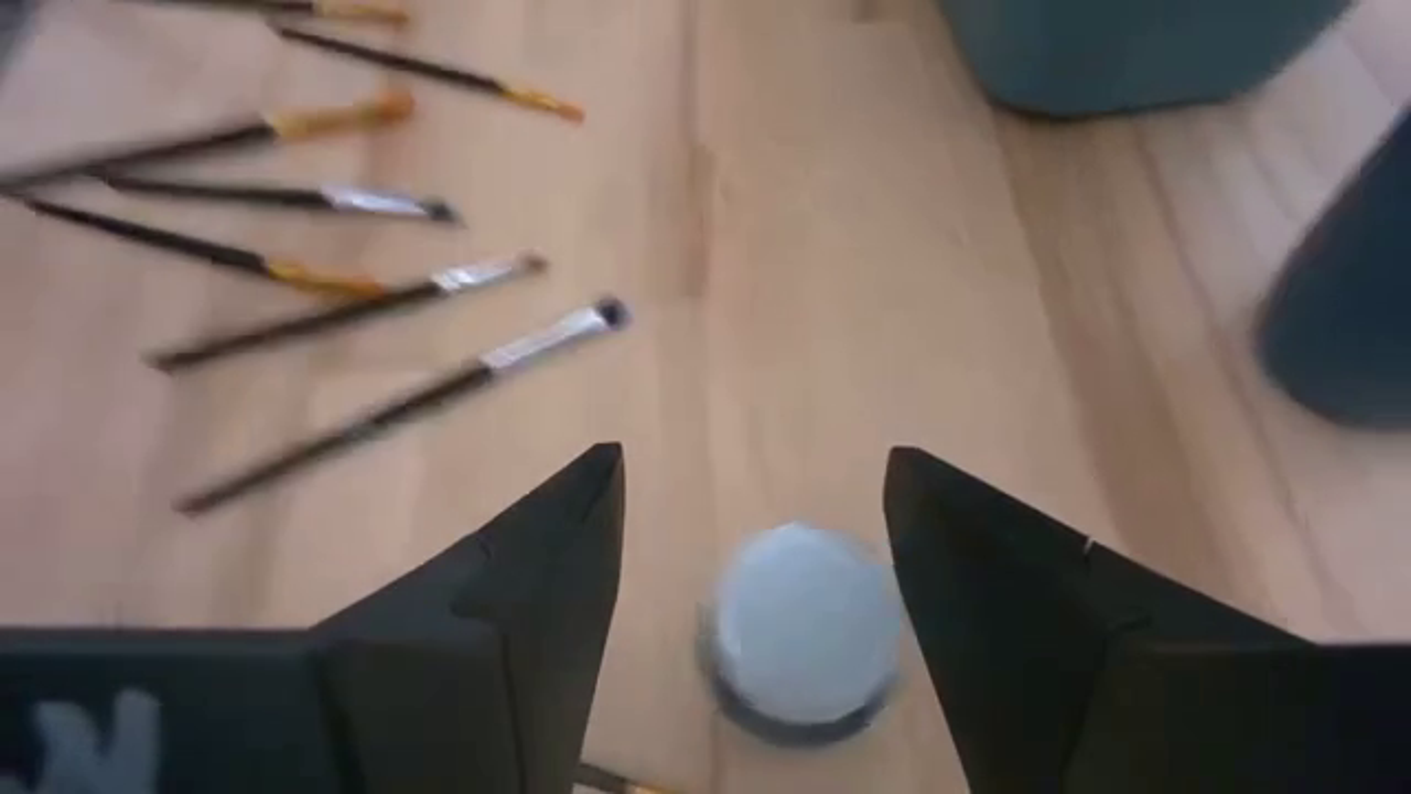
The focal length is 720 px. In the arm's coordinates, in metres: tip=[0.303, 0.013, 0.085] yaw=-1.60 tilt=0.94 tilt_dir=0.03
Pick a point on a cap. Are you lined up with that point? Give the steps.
Cap: pixel (805, 629)
Going straight down, the gripper lands at: (770, 663)
Gap right in the image ≈ 0.010 m
Gap up in the image ≈ 0.009 m
Image right, in the arm's axes = (cos(yaw), sin(yaw)) = (cos(-1.60), sin(-1.60)) = (-0.029, -1.000)
Image up, in the arm's axes = (-sin(yaw), cos(yaw)) = (1.000, -0.029)
Move = gap right × image right + gap up × image up = 0.010 × (-0.029, -1.000) + 0.009 × (1.000, -0.029) = (0.009, -0.010) m
New position = tip + move = (0.303, 0.013) + (0.009, -0.010) = (0.312, 0.003) m
Distance to move = √(0.009² + (-0.010)²) = 0.013 m
Lined up (within 0.02 m)? 0.013 < 0.02, so yes
